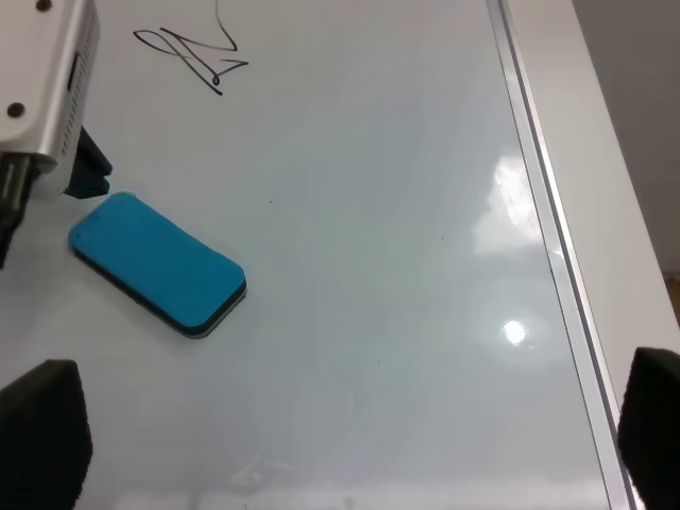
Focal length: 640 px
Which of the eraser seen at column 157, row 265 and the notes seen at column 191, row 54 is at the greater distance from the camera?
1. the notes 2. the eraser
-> 1
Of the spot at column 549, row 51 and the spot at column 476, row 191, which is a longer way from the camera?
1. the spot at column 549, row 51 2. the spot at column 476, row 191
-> 1
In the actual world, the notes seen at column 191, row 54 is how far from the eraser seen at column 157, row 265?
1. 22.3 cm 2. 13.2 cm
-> 1
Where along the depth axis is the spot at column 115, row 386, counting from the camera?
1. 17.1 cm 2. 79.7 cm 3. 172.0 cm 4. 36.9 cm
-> 4
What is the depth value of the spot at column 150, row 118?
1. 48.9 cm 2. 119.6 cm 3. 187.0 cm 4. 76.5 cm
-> 1
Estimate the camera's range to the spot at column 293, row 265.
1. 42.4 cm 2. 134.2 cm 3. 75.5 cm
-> 1
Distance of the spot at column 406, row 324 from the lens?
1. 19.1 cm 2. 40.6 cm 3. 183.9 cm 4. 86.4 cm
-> 2
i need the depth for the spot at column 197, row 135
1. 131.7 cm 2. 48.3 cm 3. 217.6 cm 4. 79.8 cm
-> 2
